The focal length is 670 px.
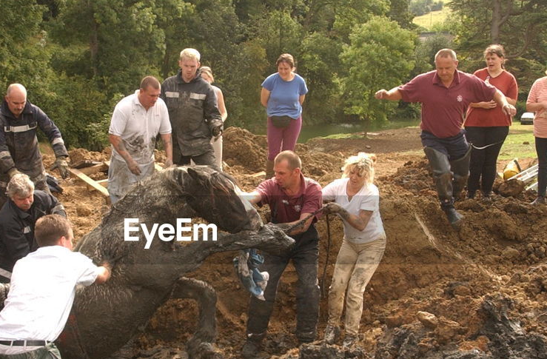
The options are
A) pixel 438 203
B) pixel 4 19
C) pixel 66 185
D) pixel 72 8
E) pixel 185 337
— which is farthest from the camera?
pixel 72 8

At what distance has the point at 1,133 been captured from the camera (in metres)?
6.90

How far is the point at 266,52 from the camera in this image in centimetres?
3008

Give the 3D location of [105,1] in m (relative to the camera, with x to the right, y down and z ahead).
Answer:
(-5.89, -6.19, 23.71)

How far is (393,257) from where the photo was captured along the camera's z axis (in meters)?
7.55

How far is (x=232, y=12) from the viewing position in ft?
96.3

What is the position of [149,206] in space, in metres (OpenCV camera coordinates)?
(-1.02, 0.22, 5.45)

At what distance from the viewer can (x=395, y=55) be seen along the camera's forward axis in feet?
84.1

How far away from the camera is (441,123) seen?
748 cm

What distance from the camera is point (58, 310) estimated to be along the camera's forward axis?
4.34 m

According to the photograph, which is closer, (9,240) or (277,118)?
(9,240)

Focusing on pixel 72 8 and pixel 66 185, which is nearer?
pixel 66 185

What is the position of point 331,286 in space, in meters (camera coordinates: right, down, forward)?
(0.55, 1.01, 6.30)

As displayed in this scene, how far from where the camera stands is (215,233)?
18.1 feet

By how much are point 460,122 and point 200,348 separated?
3869 mm

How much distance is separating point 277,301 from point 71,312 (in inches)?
101

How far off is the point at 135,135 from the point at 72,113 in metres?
16.0

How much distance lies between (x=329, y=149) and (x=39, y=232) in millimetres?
18070

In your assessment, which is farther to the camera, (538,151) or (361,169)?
(538,151)

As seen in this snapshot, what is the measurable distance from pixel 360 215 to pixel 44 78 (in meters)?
18.0

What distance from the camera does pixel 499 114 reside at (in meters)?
7.99

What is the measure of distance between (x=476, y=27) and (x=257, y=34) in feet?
31.4

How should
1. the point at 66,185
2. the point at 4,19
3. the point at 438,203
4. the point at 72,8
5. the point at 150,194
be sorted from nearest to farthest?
the point at 150,194 → the point at 438,203 → the point at 66,185 → the point at 4,19 → the point at 72,8
